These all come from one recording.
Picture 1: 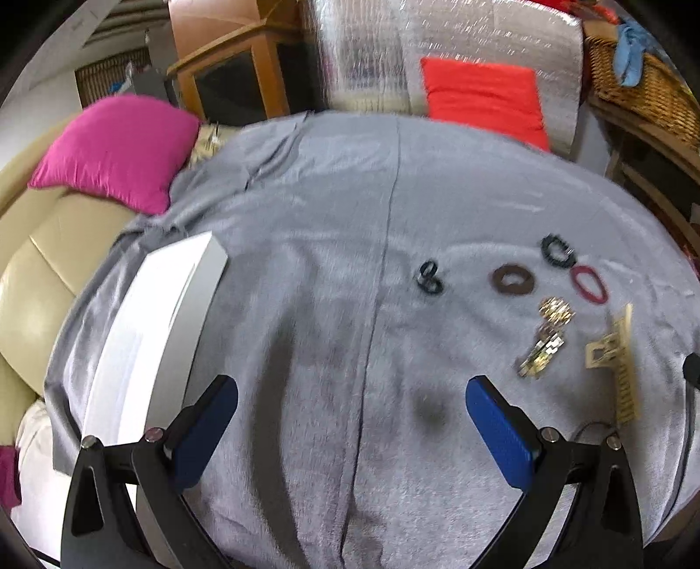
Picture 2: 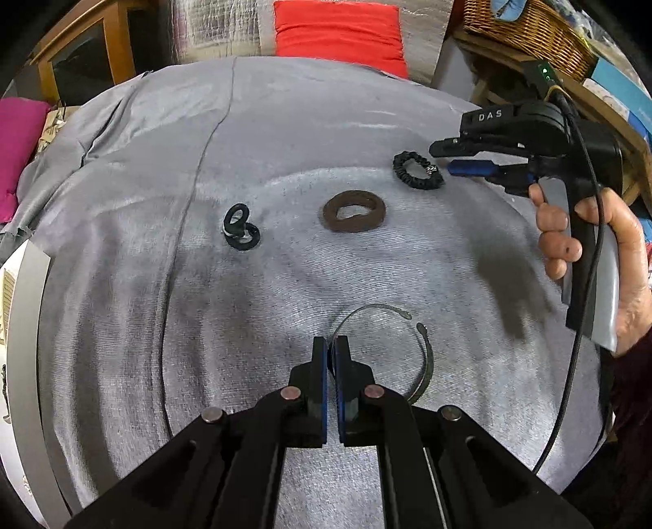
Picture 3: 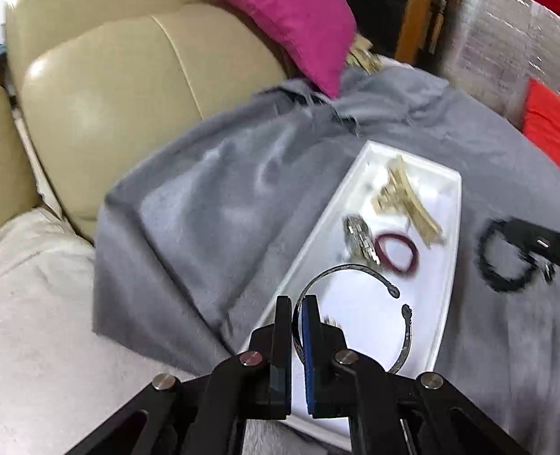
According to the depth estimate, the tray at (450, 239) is 251 mm from the camera.
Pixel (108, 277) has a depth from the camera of 250 mm.
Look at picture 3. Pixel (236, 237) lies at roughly 285 mm from the camera.
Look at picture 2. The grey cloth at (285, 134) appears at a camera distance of 264 mm.
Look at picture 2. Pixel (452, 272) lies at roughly 167 mm from the camera.
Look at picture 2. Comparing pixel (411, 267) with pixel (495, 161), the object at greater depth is pixel (495, 161).
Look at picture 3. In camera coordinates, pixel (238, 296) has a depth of 252 mm.
